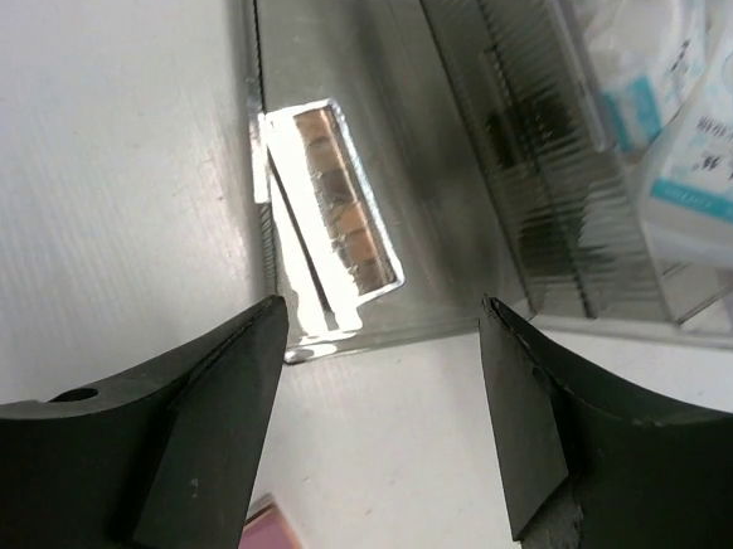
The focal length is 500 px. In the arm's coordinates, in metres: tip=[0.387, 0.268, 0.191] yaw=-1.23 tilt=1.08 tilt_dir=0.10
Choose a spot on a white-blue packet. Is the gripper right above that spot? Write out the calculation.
White-blue packet: at (731, 159)
Going straight down, the gripper lands at: (278, 316)
Error right in the picture ≈ 0.180 m
Error up in the picture ≈ 0.075 m
Picture right, in the arm's axes = (cos(yaw), sin(yaw)) = (cos(-1.23), sin(-1.23)) = (0.334, -0.942)
Picture up, in the arm's axes = (-sin(yaw), cos(yaw)) = (0.942, 0.334)
Move = error right × picture right + error up × picture up = 0.180 × (0.334, -0.942) + 0.075 × (0.942, 0.334) = (0.131, -0.145) m
Target = tip + move = (0.387, 0.268) + (0.131, -0.145) = (0.518, 0.123) m
Length of the move = √(0.131² + (-0.145)²) = 0.195 m
Lined up (within 0.02 m)? 0.195 ≥ 0.02, so no
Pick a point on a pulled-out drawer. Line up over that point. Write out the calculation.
Pulled-out drawer: at (378, 84)
Going straight down, the gripper lands at: (278, 316)
Error right in the picture ≈ 0.060 m
Error up in the picture ≈ 0.161 m
Picture right, in the arm's axes = (cos(yaw), sin(yaw)) = (cos(-1.23), sin(-1.23)) = (0.334, -0.942)
Picture up, in the arm's axes = (-sin(yaw), cos(yaw)) = (0.942, 0.334)
Move = error right × picture right + error up × picture up = 0.060 × (0.334, -0.942) + 0.161 × (0.942, 0.334) = (0.172, -0.003) m
Target = tip + move = (0.387, 0.268) + (0.172, -0.003) = (0.559, 0.265) m
Length of the move = √(0.172² + (-0.003)²) = 0.172 m
Lined up before the move (within 0.02 m)? 0.172 ≥ 0.02, so no
